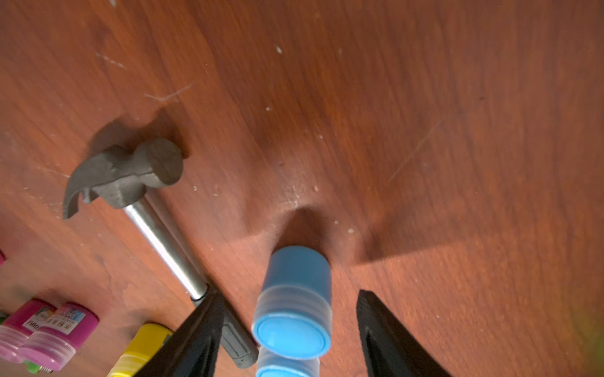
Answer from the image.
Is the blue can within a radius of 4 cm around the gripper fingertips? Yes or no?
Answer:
Yes.
